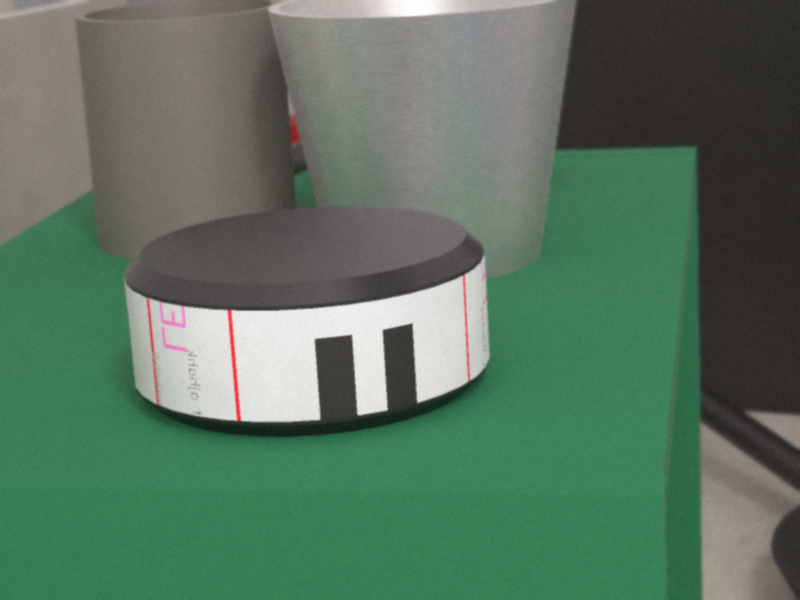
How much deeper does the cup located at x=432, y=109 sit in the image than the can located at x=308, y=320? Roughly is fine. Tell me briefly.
11 centimeters behind.
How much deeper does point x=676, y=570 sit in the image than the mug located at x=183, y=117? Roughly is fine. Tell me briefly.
18 centimeters behind.
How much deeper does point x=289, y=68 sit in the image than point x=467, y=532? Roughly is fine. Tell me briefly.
16 centimeters behind.
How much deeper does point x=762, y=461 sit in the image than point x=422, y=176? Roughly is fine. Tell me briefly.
59 centimeters behind.
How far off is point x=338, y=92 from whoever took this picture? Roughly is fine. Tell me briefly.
Estimated at 49 centimeters.
